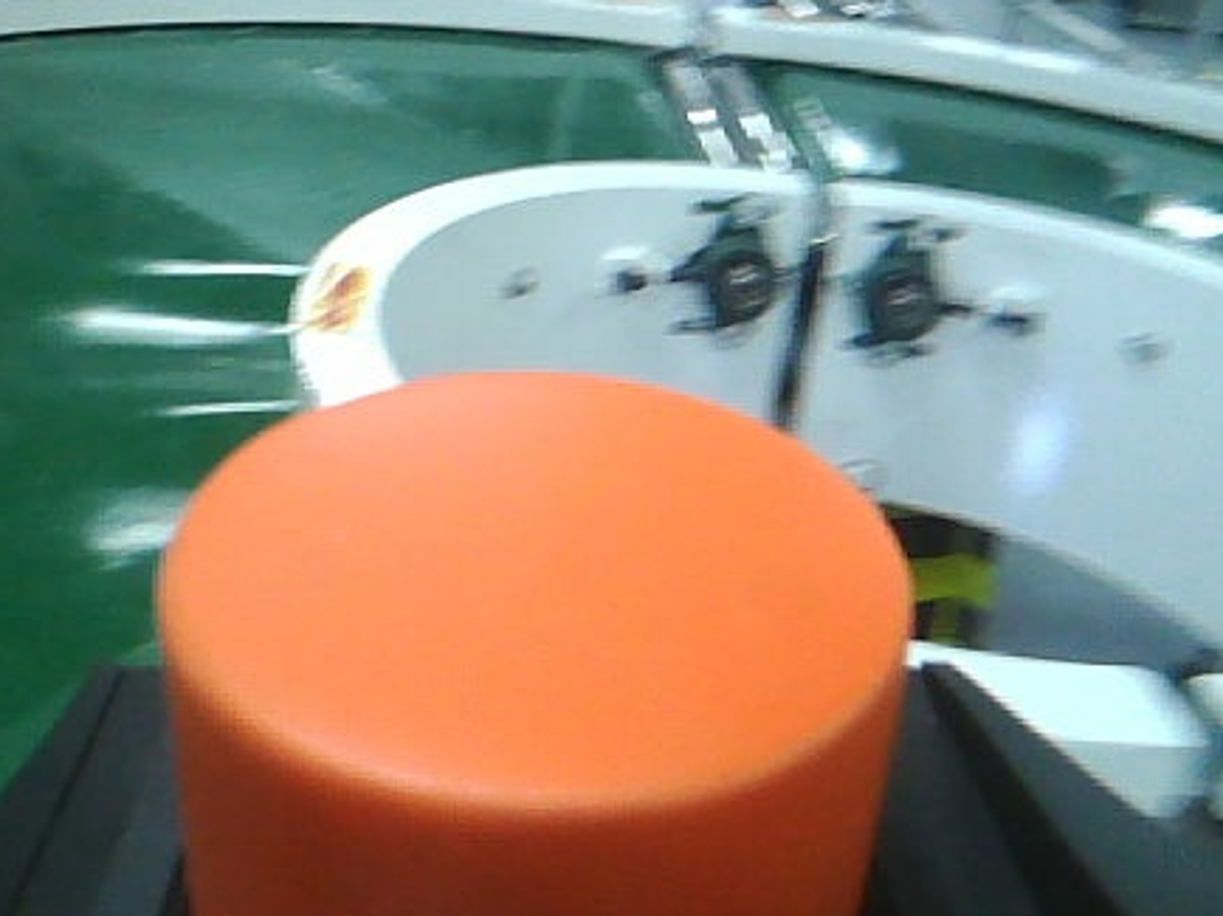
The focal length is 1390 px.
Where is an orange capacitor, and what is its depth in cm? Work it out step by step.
Position in the image: (536, 649)
Opposite edges: (178, 744), (889, 744)
Span in the image = 889 - 178 = 711 px
Real span: about 4.4 cm
Distance from the camera = focal length * real span / span in the image = 1390 * 4.4 / 711 = 8.6 cm
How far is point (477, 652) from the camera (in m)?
0.085
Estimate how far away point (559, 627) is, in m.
0.087
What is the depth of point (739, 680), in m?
0.084
